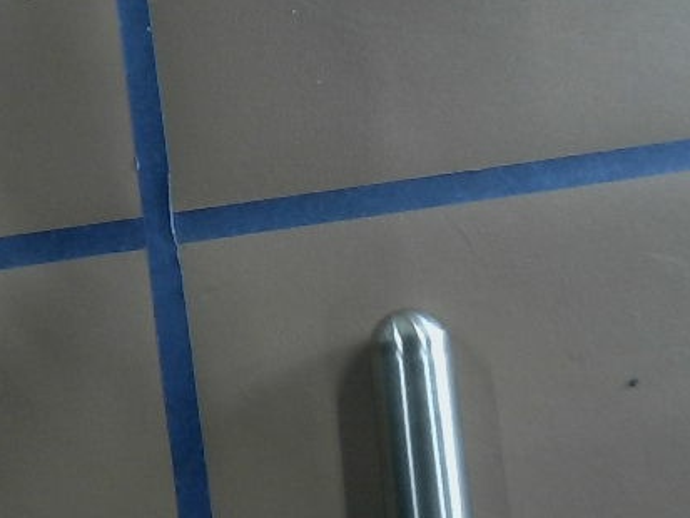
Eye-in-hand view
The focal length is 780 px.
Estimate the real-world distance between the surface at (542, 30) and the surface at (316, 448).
Straight line: 0.148 metres.
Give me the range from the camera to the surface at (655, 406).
I'd estimate 0.232 metres.
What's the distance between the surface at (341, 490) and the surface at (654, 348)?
My estimate is 0.105 metres.
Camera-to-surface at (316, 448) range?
Approximately 0.235 metres.
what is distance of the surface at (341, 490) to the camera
The camera is 0.234 metres from the surface at (341, 490).
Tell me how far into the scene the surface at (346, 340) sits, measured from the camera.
0.238 metres, roughly.
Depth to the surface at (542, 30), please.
The surface at (542, 30) sits about 0.244 metres away.
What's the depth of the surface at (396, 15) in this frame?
Maybe 0.246 metres.
